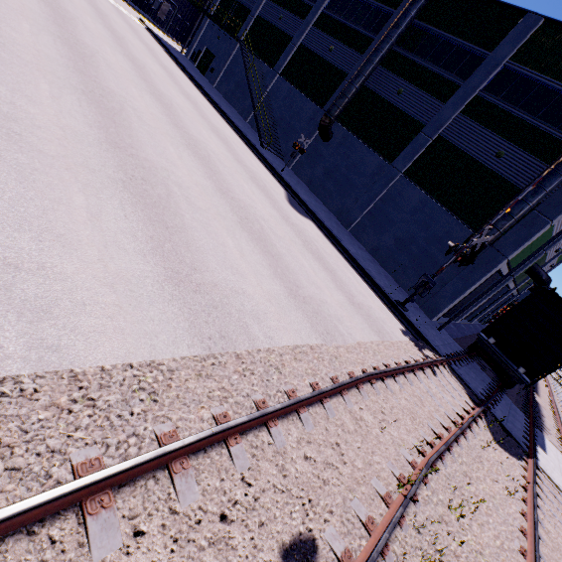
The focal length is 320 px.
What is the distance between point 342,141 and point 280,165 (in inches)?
191

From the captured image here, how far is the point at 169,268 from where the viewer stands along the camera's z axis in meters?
6.15

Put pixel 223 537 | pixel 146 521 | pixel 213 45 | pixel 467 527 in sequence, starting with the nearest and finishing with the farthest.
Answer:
1. pixel 146 521
2. pixel 223 537
3. pixel 467 527
4. pixel 213 45

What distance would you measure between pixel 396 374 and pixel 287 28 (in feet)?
104

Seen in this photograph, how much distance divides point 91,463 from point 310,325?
598 cm

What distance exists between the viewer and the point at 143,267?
5.68 metres

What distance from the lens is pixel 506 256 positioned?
1609 cm

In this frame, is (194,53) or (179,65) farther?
(194,53)

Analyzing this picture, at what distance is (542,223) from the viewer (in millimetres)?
15327

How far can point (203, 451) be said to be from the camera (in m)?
3.73

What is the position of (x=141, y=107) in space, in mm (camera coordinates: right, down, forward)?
(-5501, -6853, 12526)

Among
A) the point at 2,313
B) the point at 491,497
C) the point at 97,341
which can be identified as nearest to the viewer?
the point at 2,313

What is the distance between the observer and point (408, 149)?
65.1 ft

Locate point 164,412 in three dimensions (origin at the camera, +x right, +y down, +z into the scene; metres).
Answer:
(-1.36, 1.53, 3.76)

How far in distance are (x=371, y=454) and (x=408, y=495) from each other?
0.82m

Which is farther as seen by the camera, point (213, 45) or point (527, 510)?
point (213, 45)

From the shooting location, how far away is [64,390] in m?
3.31

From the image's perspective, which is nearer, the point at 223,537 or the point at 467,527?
the point at 223,537

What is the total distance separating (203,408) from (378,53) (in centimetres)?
2454

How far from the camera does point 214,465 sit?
371 cm

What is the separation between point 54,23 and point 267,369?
1706 centimetres

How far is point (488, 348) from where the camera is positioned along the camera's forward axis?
50.6 feet

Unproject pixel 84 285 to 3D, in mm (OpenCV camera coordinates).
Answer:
(-2796, 59, 4583)
